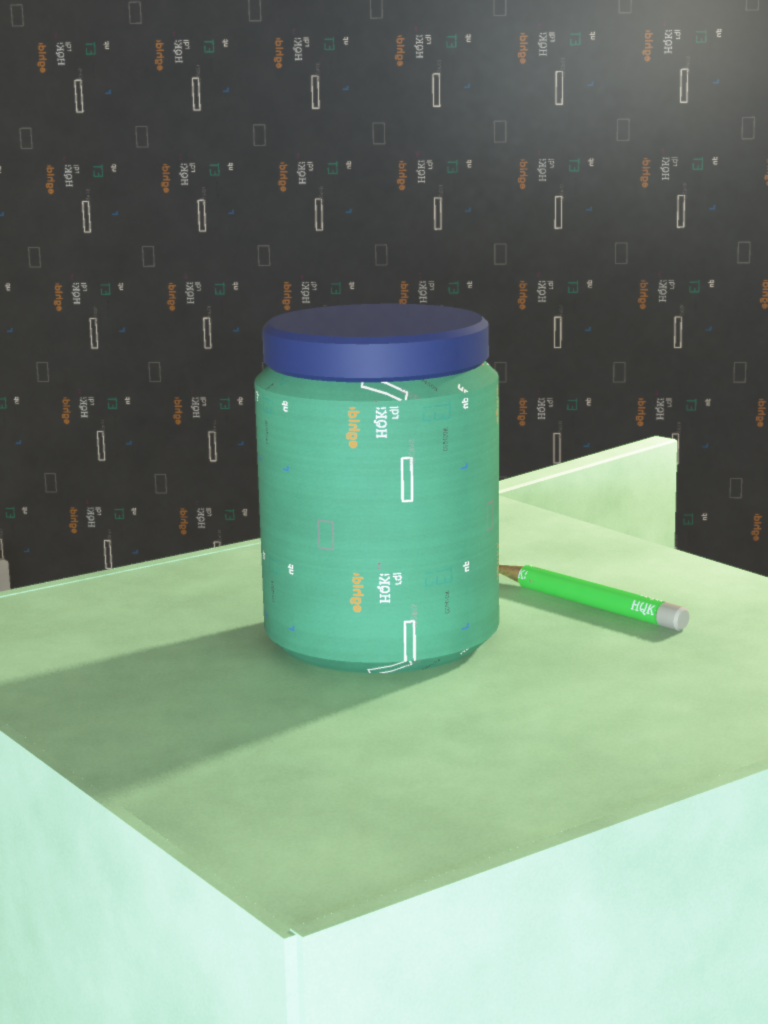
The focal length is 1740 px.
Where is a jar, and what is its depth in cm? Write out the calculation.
Pixel: (378, 485)
Edge pixels: (376, 304), (376, 672)
Apparent size = 672 - 304 = 368 px
Physical size ≈ 13.1 cm
Distance from the camera = focal length × physical size / apparent size = 1740 × 13.1 / 368 = 61.9 cm
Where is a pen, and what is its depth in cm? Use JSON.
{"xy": [599, 596], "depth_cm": 64.9}
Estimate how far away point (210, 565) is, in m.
0.718
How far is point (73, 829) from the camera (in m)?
0.514
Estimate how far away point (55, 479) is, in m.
3.159
